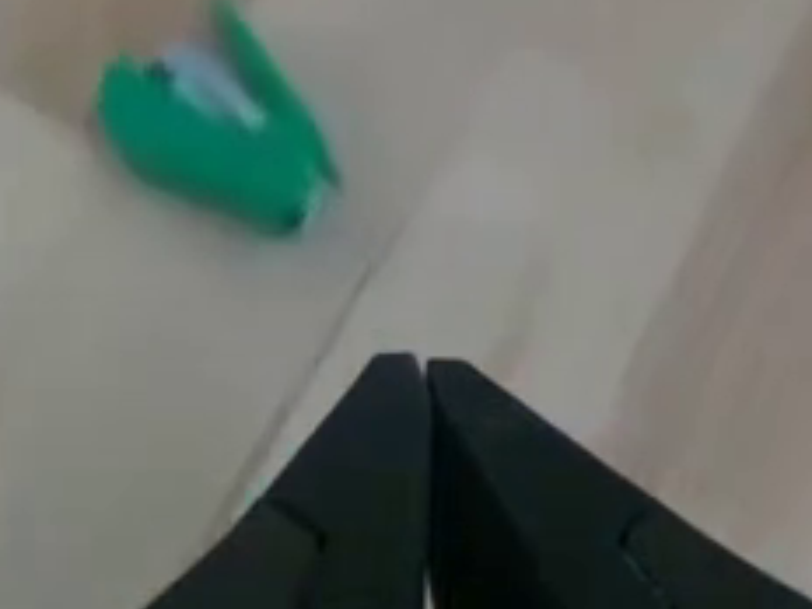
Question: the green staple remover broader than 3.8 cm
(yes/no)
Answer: No.

